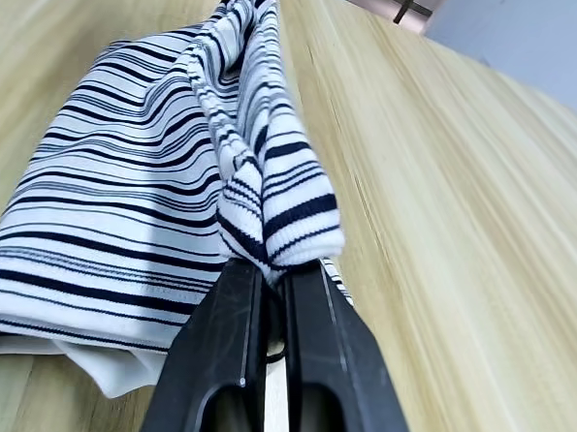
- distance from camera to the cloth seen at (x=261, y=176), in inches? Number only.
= 3.3
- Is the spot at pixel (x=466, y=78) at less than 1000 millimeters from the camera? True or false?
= true
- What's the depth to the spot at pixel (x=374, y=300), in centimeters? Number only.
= 17.1
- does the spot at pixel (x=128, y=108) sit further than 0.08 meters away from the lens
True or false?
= true
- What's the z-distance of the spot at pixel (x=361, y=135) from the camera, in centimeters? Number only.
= 28.7
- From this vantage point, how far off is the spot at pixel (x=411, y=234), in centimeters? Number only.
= 22.1
